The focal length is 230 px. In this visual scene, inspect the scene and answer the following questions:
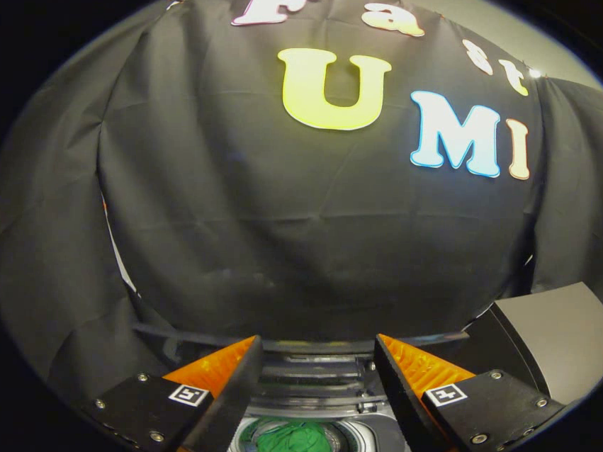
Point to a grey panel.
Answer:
(562, 338)

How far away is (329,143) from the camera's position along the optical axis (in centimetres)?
58.2

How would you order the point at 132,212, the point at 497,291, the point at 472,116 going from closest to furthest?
1. the point at 132,212
2. the point at 472,116
3. the point at 497,291

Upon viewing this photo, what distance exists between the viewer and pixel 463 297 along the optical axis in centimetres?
80.4

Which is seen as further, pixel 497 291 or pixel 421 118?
pixel 497 291

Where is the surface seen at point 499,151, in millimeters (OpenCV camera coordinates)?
(705, -340, 576)

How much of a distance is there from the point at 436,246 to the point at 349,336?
1.708 ft

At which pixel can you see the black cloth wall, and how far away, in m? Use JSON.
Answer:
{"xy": [319, 228], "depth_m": 0.650}

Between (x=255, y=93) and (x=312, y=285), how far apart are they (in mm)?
659

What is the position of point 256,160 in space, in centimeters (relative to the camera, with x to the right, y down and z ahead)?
(-11.6, -19.0, 55.8)

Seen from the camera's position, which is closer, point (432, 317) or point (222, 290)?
point (222, 290)

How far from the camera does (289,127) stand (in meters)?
0.550

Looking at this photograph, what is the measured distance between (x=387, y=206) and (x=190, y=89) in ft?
2.185

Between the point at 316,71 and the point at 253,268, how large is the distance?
0.665 m

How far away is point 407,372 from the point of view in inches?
3.30

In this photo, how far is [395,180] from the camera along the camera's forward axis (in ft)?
2.079

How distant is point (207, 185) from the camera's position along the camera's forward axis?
0.545m

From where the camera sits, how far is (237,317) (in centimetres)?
68.6

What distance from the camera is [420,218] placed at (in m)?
0.674
